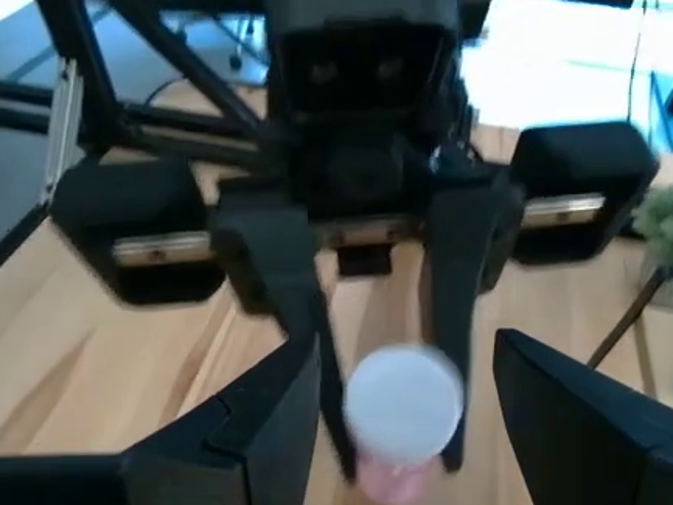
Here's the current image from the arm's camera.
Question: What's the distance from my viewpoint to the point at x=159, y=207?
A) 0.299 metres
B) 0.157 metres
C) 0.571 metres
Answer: B

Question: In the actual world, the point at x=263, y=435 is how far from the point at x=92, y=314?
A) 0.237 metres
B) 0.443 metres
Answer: B

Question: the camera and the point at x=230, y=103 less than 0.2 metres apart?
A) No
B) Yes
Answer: A

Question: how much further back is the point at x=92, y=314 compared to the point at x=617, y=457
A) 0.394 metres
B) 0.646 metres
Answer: A

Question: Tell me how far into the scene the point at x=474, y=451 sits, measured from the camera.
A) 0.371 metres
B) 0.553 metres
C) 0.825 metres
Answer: A

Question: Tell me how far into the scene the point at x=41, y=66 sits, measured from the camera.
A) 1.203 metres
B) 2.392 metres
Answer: B

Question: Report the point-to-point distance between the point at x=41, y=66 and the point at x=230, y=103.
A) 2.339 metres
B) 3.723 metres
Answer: A

